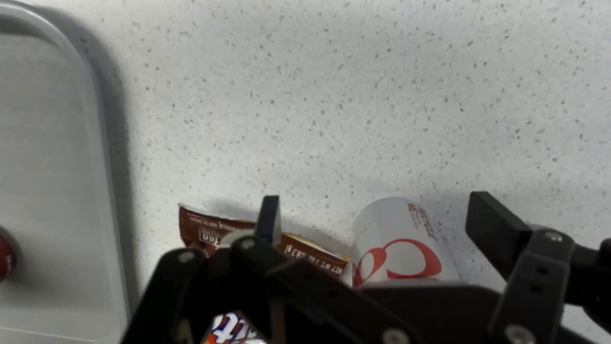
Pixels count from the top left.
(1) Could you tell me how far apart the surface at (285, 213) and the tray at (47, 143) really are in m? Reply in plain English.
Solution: I'd say 0.183 metres.
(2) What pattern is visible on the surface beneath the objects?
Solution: The pale surface is covered with small, dark speckles.
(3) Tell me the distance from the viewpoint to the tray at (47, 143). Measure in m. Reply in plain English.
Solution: Approximately 0.259 metres.
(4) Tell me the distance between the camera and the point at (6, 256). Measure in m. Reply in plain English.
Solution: Roughly 0.284 metres.
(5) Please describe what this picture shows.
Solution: The picture shows a black gripper above a pale speckled surface, with a brown snack package and a white cylindrical object with red markings near its jaws, and a grey tray holding a partly visible red object at the left.
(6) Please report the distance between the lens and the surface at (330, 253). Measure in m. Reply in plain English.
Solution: It's about 0.243 metres away.
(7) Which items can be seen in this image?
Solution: The image contains a grey tray, a partly visible red object, a brown package, a white cylindrical object with red markings, and a black gripper.
